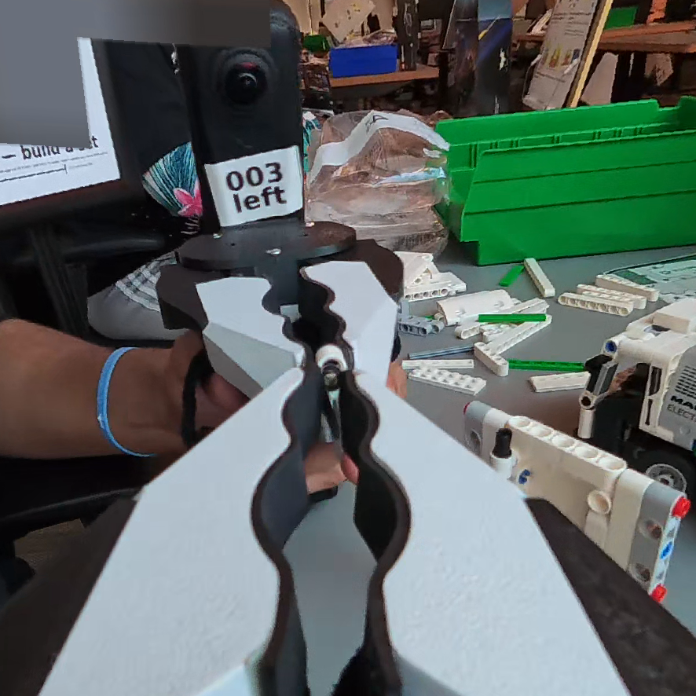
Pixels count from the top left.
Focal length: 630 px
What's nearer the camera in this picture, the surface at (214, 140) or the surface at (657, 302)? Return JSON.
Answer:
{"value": "surface at (214, 140)"}
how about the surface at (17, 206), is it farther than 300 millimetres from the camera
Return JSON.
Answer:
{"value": true}
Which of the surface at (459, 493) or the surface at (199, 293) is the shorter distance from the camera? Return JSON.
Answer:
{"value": "surface at (459, 493)"}
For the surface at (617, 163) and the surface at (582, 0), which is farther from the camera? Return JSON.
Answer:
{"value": "surface at (582, 0)"}
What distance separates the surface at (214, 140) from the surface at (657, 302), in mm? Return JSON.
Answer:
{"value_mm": 380}
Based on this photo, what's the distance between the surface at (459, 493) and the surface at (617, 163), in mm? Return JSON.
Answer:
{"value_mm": 551}
